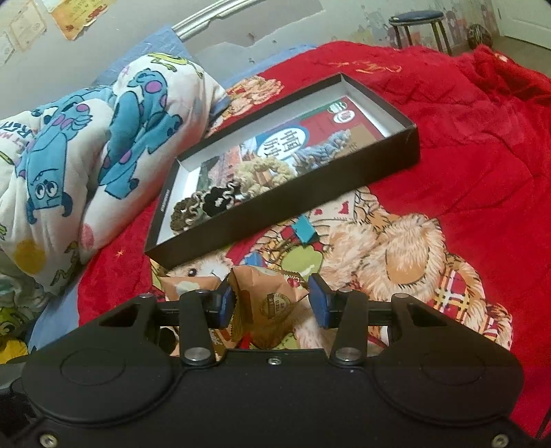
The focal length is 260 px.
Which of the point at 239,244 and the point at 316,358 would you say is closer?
the point at 316,358

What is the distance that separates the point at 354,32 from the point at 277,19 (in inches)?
17.45

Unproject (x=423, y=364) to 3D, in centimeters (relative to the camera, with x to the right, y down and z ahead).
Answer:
(3.6, 3.5, 4.6)

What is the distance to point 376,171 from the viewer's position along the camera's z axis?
0.222 m

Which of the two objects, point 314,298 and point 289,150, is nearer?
point 314,298

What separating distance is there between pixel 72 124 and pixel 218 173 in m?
0.349

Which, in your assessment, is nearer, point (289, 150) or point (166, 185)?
point (289, 150)

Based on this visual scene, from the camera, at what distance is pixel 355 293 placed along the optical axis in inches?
3.65

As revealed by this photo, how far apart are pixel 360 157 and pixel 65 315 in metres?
0.578

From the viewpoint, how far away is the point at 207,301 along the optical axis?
0.307 feet

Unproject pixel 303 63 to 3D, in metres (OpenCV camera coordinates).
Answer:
(0.078, -0.411, 0.596)

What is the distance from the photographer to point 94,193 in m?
0.429

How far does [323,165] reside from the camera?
0.705 ft

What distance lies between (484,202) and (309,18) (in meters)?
1.292

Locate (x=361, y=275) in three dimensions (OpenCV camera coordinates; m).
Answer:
(0.063, 0.042, 0.176)

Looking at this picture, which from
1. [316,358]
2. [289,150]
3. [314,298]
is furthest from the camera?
[289,150]

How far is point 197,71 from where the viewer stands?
524 mm

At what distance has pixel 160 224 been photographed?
0.319 m

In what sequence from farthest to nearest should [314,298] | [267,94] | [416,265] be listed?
[267,94]
[416,265]
[314,298]

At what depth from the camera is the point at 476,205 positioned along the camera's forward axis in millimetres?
155

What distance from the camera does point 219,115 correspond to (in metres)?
0.591

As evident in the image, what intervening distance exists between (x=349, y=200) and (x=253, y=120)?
0.774ft

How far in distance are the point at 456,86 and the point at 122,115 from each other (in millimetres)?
545
